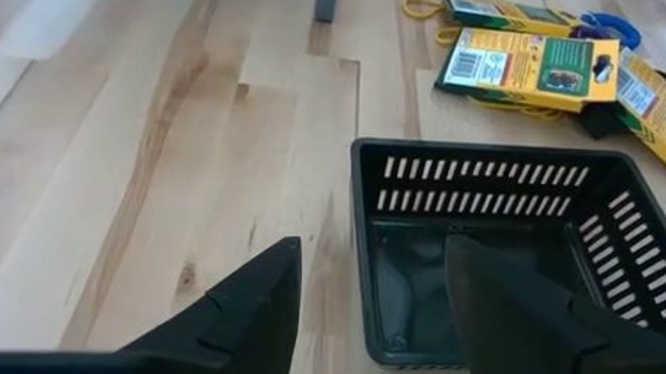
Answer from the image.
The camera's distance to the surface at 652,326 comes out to 23 centimeters.
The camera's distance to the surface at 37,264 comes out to 23 centimeters.
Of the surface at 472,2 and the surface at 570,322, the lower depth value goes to the surface at 570,322.
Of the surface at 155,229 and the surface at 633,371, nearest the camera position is the surface at 633,371.
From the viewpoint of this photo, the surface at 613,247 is 25 centimeters away.
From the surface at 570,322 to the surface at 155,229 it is 23 centimeters.
